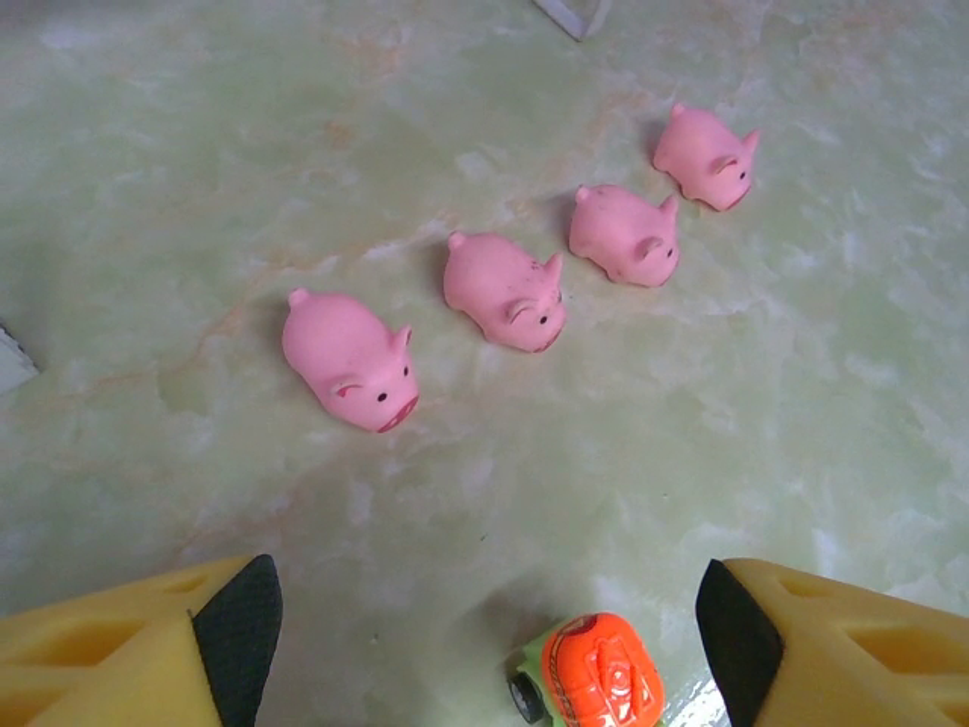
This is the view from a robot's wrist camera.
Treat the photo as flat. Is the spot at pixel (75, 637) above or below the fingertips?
In the photo, the spot at pixel (75, 637) is below the fingertips.
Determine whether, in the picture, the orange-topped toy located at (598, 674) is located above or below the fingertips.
In the picture, the orange-topped toy located at (598, 674) is below the fingertips.
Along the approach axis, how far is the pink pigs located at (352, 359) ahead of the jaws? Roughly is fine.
That'd be 8 cm.
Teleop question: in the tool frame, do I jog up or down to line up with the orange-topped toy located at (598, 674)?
Move down.
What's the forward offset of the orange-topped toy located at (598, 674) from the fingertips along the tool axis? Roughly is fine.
2 cm more.
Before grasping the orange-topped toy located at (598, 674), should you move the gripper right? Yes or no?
Yes.
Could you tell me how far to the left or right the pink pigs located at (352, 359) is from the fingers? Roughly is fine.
Looks like 4 cm left.
